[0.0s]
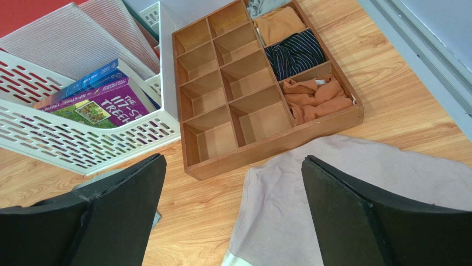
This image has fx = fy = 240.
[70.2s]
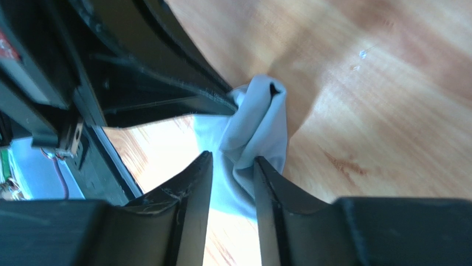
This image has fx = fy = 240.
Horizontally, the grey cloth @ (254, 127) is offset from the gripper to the right.
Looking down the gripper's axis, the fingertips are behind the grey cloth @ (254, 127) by 1 cm.
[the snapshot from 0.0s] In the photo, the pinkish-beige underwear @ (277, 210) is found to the right of the gripper.
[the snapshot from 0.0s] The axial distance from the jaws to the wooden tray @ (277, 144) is 12 cm.
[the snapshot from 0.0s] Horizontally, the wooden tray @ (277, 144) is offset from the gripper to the right.
